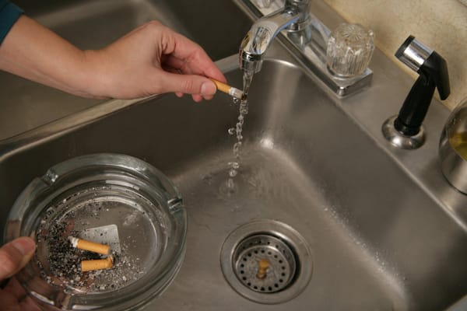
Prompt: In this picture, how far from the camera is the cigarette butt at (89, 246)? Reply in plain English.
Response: Approximately 31.4 inches.

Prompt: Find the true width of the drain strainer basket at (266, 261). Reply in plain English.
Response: I'd estimate 4.3 inches.

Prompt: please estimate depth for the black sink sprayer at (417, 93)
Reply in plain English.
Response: I'd estimate 31.3 inches.

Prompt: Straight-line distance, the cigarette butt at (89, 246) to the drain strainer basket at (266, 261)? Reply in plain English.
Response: It's about 8.3 inches.

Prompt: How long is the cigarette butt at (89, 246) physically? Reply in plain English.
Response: It's about 1.8 inches long.

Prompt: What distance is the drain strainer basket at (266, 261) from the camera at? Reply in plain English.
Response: 34.8 inches.

